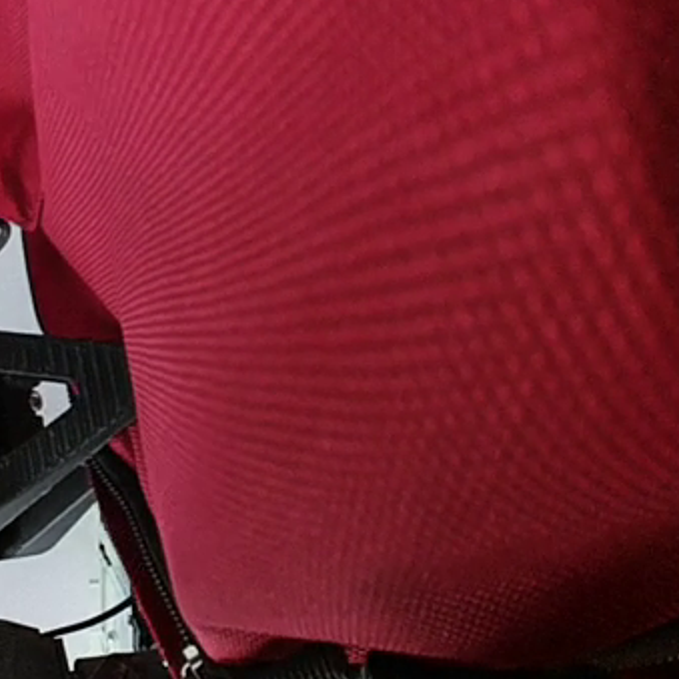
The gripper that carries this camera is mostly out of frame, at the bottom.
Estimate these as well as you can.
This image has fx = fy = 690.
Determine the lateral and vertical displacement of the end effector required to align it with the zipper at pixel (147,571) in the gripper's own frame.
Left 2.7 centimetres, down 2.3 centimetres.
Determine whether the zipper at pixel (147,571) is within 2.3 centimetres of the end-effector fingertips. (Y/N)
N.
